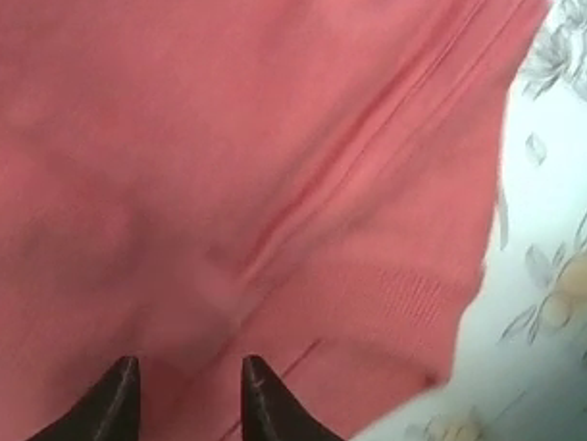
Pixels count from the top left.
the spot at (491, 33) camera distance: 16 centimeters
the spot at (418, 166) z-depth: 17 centimeters
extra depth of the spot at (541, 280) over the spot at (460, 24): 3 centimeters
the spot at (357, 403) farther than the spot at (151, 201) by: 3 centimeters
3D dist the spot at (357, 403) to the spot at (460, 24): 8 centimeters
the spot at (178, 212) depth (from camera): 15 centimeters
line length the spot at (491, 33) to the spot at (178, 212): 7 centimeters
